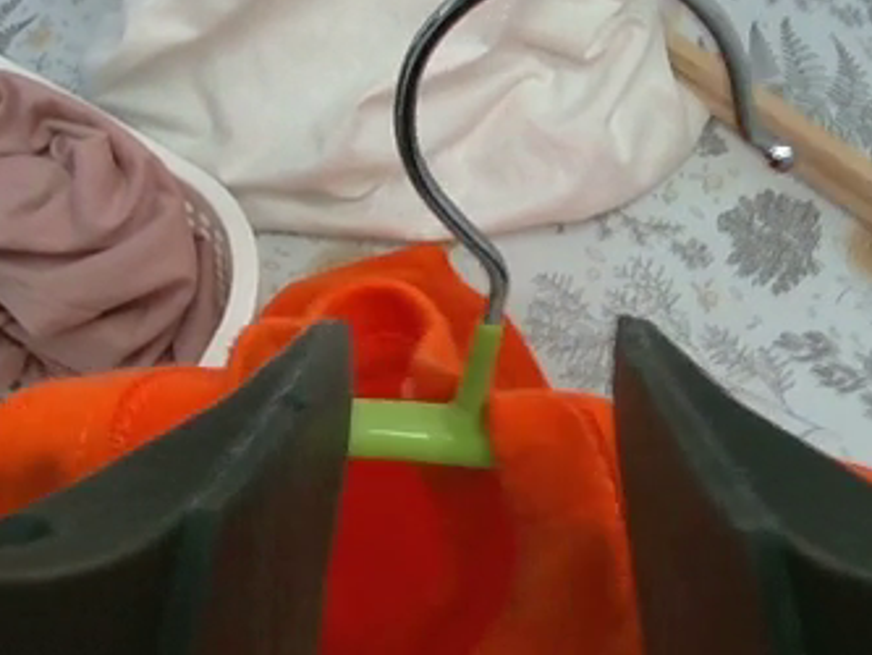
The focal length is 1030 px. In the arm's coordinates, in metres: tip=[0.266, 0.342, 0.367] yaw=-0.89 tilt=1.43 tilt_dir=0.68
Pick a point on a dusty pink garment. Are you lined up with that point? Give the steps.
Dusty pink garment: pixel (22, 237)
Spot straight below the gripper: (482, 399)
Gap right in the picture ≈ -0.207 m
Gap up in the picture ≈ 0.164 m
Picture right, in the arm's axes = (cos(yaw), sin(yaw)) = (cos(-0.89), sin(-0.89)) = (0.629, -0.777)
Picture up, in the arm's axes = (-sin(yaw), cos(yaw)) = (0.777, 0.629)
Move = gap right · picture right + gap up · picture up = -0.207 · (0.629, -0.777) + 0.164 · (0.777, 0.629) = (-0.003, 0.264) m
Goal = tip + move = (0.266, 0.342) + (-0.003, 0.264) = (0.263, 0.606) m
Distance to move = √((-0.003)² + 0.264²) = 0.264 m
Lined up (within 0.02 m)? 0.264 ≥ 0.02, so no
